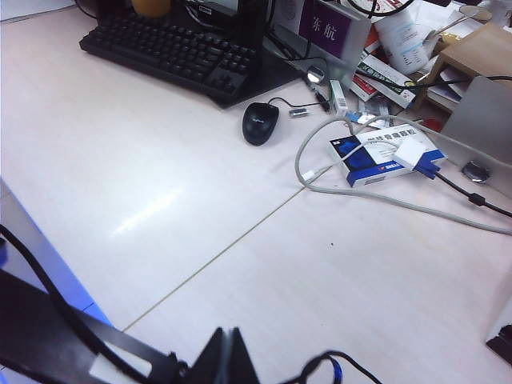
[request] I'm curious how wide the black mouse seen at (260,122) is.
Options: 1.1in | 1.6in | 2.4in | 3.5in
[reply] 2.4in
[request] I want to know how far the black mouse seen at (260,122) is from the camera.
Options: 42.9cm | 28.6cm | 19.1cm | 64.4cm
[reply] 64.4cm
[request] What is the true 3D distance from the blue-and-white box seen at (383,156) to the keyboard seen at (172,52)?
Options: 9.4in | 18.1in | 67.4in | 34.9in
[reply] 18.1in
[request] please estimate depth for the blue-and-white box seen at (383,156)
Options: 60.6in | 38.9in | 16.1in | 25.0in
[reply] 25.0in
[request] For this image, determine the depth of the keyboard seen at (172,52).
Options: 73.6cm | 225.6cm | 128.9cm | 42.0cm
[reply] 73.6cm
